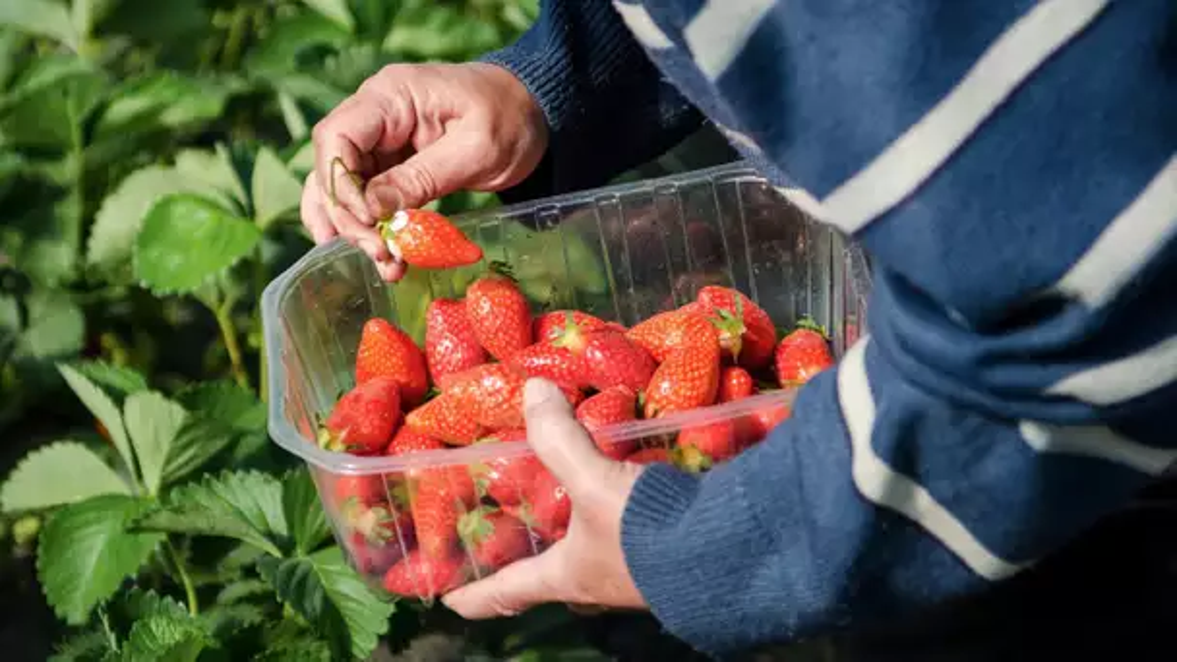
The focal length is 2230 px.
The clear plastic punnet at 554,273 is how far from the camera? Tell me briefly.
Answer: Around 78.5 centimetres.
